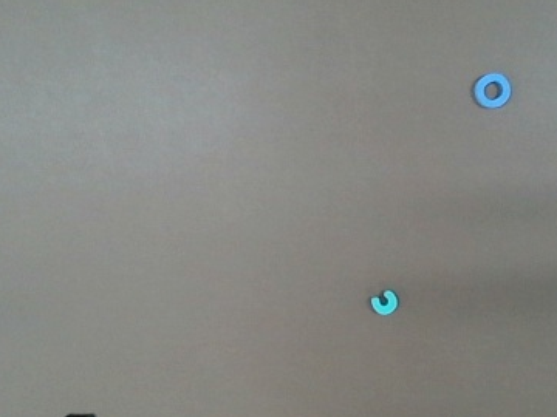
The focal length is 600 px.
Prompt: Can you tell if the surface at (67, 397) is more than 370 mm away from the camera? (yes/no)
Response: Yes

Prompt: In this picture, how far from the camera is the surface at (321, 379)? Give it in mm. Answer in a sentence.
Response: In camera coordinates, the surface at (321, 379) has a depth of 619 mm.

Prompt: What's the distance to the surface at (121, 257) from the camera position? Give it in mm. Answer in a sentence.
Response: The estimated depth of the surface at (121, 257) from the camera is 622 mm.

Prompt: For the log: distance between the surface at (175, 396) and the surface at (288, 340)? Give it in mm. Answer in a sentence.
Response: In the real scene, the surface at (175, 396) and the surface at (288, 340) are separated by 134 mm, point to point.

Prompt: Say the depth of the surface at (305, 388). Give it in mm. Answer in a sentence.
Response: In camera coordinates, the surface at (305, 388) has a depth of 622 mm.

